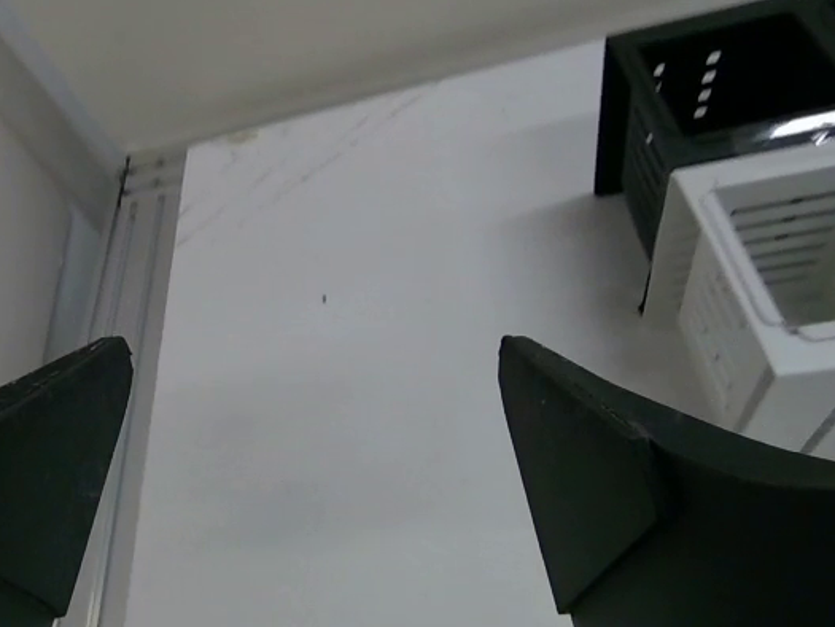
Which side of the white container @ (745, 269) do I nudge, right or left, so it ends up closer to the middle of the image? right
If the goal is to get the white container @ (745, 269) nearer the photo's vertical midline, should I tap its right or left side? right
